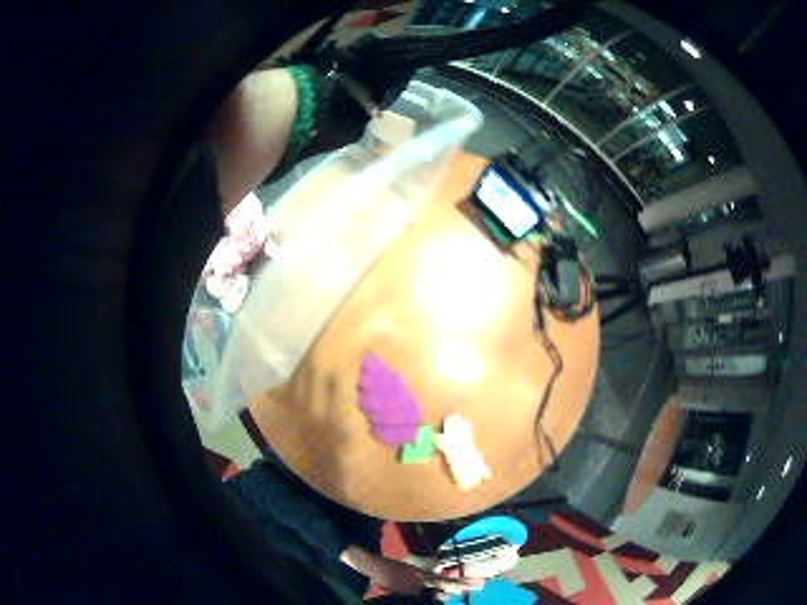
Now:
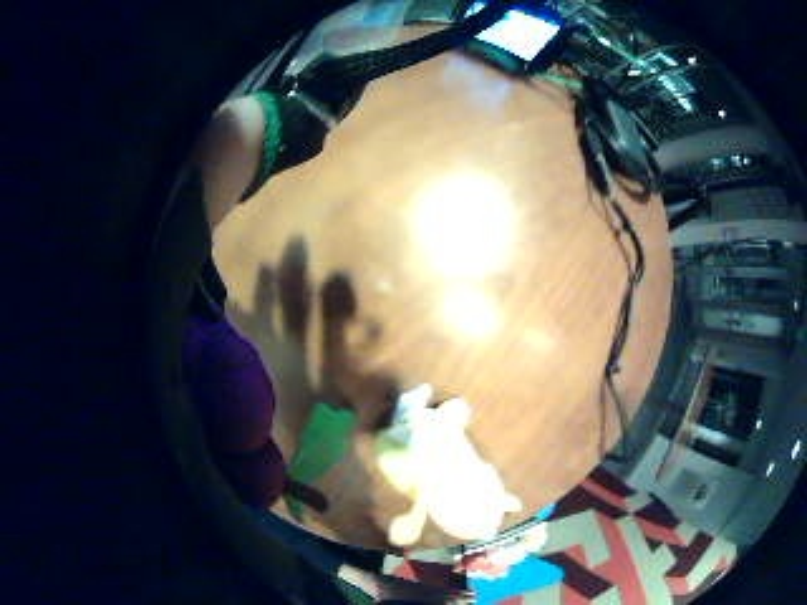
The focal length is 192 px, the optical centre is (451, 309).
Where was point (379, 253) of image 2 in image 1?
[419, 368]
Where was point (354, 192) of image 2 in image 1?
[411, 341]
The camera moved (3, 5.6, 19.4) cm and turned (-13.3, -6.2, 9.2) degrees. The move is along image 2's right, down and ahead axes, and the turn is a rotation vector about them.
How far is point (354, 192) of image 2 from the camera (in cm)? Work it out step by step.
Same point in image 1: (411, 341)
Lens distortion: too large to triangulate
Estimated depth ≈ 9.2 cm
